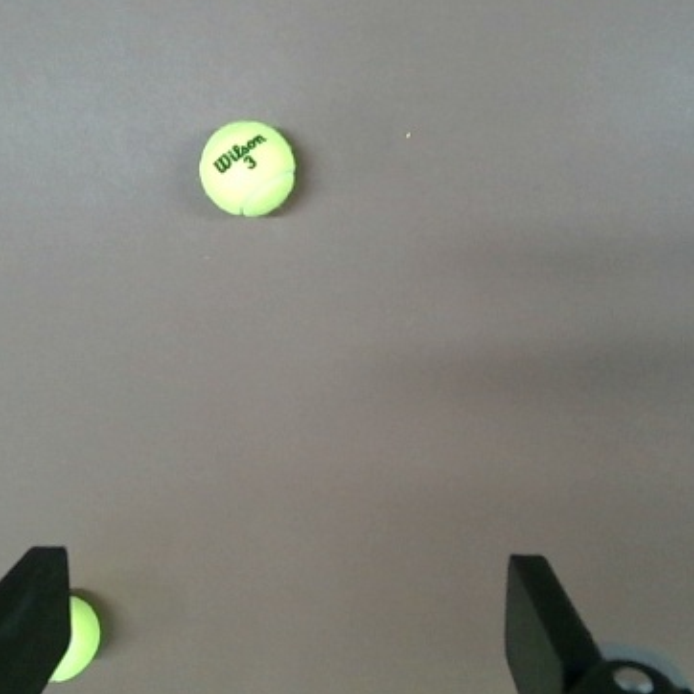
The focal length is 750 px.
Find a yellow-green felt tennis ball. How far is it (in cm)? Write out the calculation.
Position in the image: (246, 167)
Edges: (200, 168), (294, 168)
Size in pixels = 294 - 200 = 94 px
Actual size ~ 6.6 cm
Distance = focal length * actual size / size in pixels = 750 * 6.6 / 94 = 52.7 cm
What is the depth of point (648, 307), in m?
0.589
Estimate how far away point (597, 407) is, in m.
0.604
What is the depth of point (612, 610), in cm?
63.7
